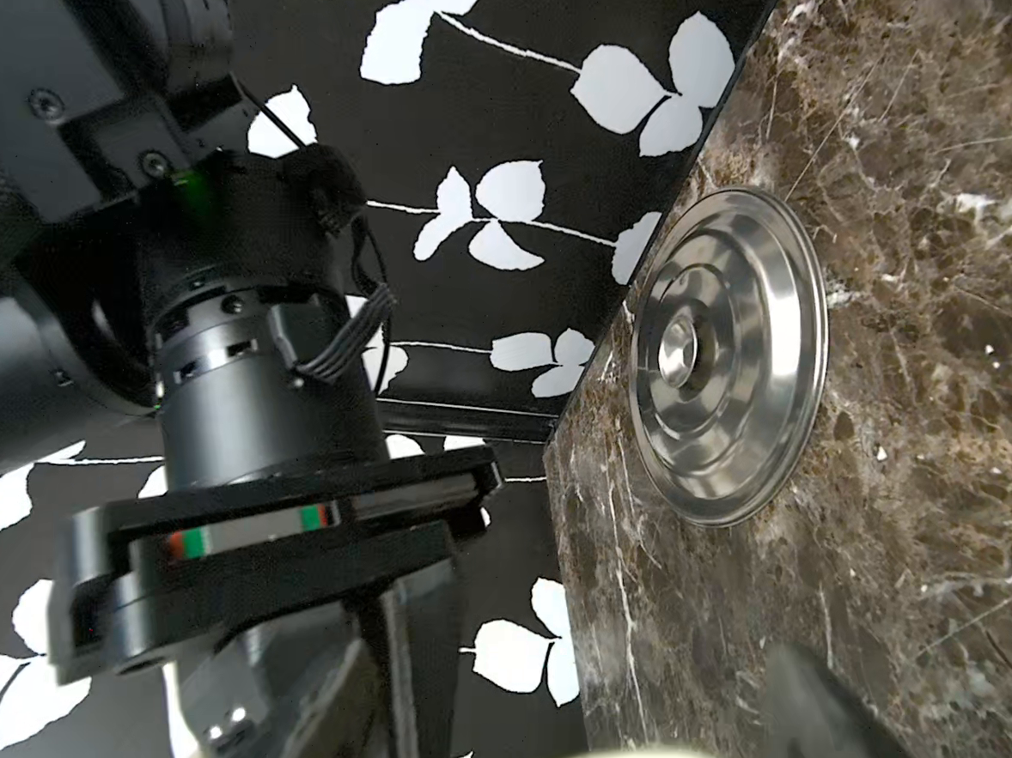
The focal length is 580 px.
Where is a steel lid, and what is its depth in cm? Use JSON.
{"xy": [727, 375], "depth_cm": 44.3}
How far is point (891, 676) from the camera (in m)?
0.31
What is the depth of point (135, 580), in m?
0.11
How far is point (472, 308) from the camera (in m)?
0.75
